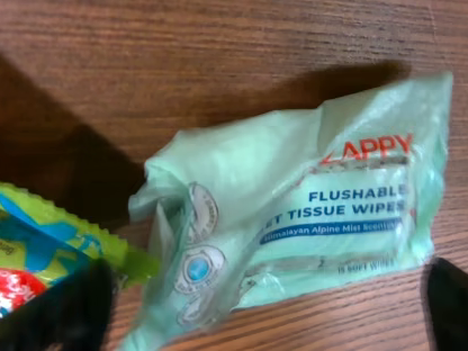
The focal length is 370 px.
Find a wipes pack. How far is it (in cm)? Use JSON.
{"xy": [290, 195], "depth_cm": 11.0}
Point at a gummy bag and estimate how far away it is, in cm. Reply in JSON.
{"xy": [0, 244], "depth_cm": 8.4}
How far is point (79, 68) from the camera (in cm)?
10.0
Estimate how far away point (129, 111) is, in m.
0.108
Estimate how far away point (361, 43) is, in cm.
12.8
